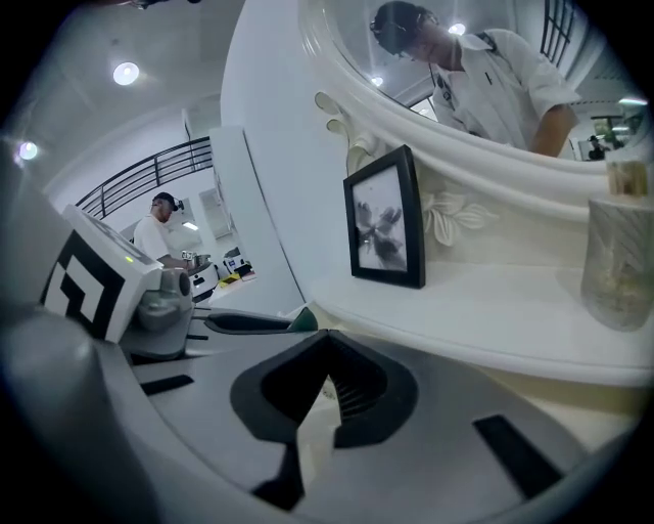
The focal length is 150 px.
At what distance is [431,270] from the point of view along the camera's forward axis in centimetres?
17.5

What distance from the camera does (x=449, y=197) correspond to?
0.144 meters

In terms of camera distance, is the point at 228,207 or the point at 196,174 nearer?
the point at 228,207

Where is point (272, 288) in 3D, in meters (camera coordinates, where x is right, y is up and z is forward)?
(-0.432, -0.237, 1.108)

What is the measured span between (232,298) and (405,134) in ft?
3.920

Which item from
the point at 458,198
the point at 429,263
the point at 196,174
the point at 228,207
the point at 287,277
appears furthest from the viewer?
the point at 196,174

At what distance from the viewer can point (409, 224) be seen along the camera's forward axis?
15.0cm

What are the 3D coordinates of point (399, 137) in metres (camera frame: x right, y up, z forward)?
(0.081, 0.139, 0.145)

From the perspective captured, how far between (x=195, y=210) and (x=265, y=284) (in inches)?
113.04

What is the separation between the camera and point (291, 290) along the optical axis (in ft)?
3.915

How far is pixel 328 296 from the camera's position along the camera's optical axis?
214 mm

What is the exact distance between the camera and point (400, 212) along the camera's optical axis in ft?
0.523

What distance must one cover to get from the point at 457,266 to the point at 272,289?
44.92 inches

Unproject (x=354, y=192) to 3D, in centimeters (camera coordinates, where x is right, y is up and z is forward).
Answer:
(3.7, 9.6, 22.0)

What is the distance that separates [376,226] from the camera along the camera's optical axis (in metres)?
0.193

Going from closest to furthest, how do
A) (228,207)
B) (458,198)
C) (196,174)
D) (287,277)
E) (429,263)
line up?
(458,198) < (429,263) < (228,207) < (287,277) < (196,174)

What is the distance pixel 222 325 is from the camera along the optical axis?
0.366 ft

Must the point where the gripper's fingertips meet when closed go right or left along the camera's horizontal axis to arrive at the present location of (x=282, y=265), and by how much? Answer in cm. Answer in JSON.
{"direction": "left", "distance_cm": 35.4}

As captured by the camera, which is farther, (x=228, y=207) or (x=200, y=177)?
(x=200, y=177)

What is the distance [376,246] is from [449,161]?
128 mm

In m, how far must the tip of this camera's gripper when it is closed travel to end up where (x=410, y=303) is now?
0.091

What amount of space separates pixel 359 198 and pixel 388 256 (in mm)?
95

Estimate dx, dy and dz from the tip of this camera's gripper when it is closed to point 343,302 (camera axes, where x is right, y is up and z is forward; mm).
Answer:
(24, -3, 78)

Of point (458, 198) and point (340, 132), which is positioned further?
point (340, 132)

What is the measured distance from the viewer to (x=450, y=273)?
6.06 inches

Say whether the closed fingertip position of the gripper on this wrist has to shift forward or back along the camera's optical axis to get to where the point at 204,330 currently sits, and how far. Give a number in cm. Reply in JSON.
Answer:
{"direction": "back", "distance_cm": 2.7}

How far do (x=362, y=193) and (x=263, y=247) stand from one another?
1.008 meters
